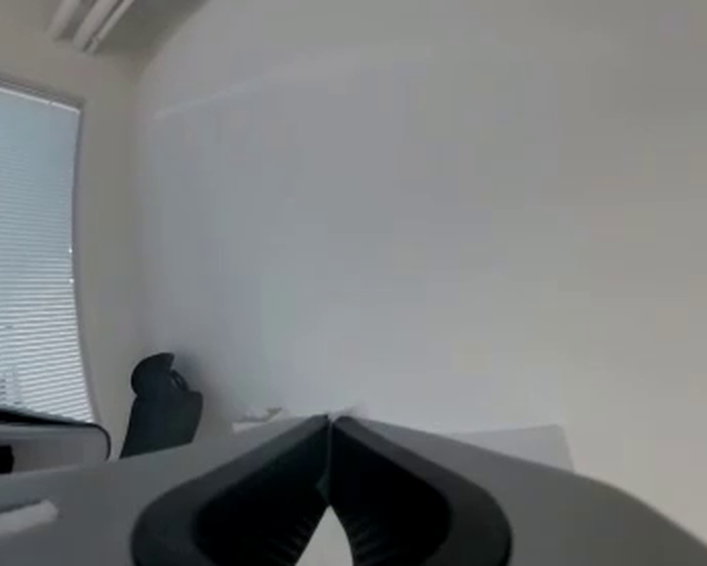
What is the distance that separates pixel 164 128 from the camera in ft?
3.765

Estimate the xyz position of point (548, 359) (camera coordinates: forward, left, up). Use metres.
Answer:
(0.573, -0.397, -0.159)

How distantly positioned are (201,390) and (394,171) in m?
1.000

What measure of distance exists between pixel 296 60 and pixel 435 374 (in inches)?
38.64

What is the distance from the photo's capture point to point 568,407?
552mm

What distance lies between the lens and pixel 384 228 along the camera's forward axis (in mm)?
722

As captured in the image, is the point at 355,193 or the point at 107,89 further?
the point at 107,89

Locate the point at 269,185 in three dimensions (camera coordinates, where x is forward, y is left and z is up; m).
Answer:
(0.876, 0.250, 0.292)

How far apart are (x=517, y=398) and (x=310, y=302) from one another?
548mm

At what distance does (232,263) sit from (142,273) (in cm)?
63.3

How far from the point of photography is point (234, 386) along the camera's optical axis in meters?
0.963

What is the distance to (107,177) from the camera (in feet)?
3.850

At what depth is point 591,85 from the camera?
1.630 ft

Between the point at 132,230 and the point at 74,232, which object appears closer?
the point at 74,232

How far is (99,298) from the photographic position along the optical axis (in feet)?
3.579

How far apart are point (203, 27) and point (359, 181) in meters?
1.168

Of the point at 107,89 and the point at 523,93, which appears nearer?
the point at 523,93

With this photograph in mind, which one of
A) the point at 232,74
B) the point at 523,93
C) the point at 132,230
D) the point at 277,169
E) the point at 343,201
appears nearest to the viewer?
the point at 523,93

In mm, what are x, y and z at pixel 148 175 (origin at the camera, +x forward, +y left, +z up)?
(1204, 941, 492)

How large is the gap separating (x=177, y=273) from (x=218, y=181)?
404 mm

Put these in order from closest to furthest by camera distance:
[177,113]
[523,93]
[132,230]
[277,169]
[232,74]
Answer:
[523,93] → [277,169] → [232,74] → [177,113] → [132,230]

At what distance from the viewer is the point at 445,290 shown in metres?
0.665

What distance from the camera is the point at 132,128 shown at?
1.280 meters
